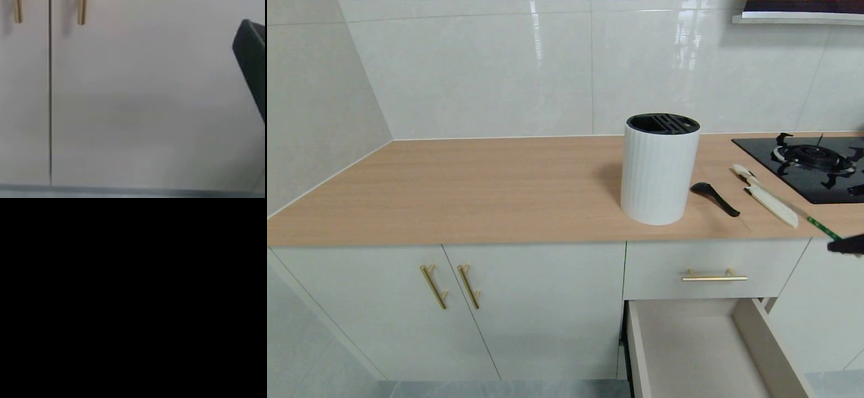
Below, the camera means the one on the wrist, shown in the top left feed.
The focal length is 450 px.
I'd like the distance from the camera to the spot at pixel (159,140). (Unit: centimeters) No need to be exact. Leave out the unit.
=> 80
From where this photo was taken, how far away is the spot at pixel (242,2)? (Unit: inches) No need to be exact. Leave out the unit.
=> 23
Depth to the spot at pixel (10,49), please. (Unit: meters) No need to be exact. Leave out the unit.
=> 0.60
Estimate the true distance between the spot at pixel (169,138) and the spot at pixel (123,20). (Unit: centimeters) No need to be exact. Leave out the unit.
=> 28
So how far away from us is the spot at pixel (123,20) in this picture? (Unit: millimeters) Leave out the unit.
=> 587
